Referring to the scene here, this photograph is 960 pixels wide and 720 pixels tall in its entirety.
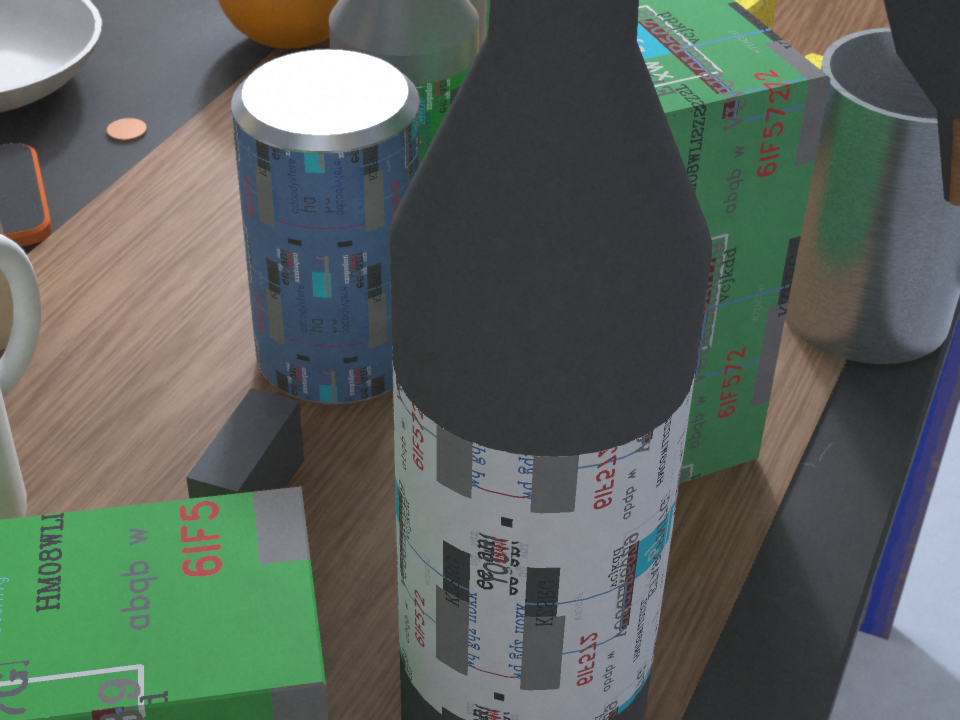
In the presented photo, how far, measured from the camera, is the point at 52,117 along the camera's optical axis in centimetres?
74.9

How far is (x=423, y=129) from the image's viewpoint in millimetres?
632

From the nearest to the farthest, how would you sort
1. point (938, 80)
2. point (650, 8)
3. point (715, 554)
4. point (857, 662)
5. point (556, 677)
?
point (938, 80) < point (556, 677) < point (650, 8) < point (715, 554) < point (857, 662)

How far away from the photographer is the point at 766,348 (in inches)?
20.94

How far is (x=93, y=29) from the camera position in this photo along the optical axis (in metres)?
0.767

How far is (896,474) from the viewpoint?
568mm

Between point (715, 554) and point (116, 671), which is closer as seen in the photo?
point (116, 671)

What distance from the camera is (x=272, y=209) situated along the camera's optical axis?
0.531 m

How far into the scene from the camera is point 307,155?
0.511 m

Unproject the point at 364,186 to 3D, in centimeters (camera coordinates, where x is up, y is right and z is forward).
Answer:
(6.0, -4.0, 52.3)

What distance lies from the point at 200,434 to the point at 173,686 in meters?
0.182

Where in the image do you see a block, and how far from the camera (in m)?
(251, 449), 0.526 m

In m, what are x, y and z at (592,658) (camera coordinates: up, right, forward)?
(-0.080, 0.030, 0.405)

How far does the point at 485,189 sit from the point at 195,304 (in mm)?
333

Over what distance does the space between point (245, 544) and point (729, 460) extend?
0.201 meters

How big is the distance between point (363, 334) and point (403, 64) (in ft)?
0.394

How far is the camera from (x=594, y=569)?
1.250 feet

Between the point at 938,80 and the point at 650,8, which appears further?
the point at 650,8
